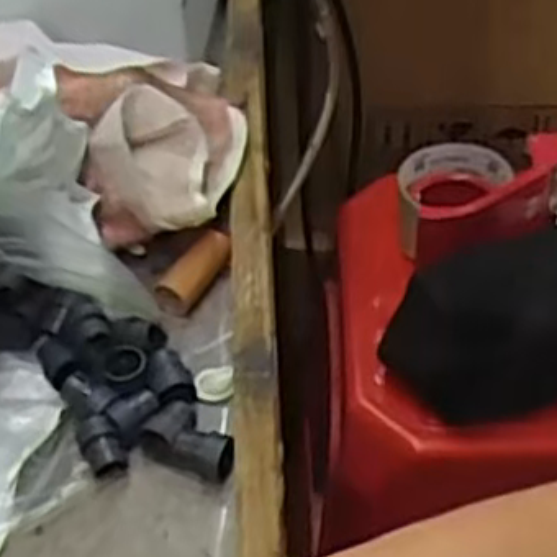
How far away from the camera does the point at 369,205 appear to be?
0.865 m

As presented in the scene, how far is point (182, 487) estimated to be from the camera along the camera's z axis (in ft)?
1.561

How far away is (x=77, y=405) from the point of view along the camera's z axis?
19.30 inches

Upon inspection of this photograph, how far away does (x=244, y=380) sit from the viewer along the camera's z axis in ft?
1.581

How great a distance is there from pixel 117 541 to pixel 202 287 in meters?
0.149

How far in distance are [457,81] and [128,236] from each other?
619 mm

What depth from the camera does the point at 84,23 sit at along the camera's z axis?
62.9 cm

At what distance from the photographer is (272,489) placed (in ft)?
1.434

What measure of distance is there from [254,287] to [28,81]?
0.474ft

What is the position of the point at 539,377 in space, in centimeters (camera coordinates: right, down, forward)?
(16.3, 6.2, 67.2)

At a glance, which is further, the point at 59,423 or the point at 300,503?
the point at 300,503

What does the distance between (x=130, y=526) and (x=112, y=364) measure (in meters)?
0.087

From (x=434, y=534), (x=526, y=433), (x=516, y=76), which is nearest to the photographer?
(x=434, y=534)

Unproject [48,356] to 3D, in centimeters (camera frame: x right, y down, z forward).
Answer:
(-11.0, 3.7, 50.2)

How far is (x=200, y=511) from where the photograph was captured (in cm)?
46.6

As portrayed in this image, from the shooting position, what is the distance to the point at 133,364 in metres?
0.505

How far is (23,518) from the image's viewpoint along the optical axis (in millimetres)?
456

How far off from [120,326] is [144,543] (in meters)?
0.110

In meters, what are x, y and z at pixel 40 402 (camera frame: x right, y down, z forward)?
(-0.114, 0.059, 0.500)

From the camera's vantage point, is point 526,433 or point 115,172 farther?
point 526,433

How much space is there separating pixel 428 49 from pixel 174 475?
0.661 metres

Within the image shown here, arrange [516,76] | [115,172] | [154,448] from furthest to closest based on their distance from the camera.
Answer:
[516,76], [115,172], [154,448]

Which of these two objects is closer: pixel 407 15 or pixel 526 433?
pixel 526 433
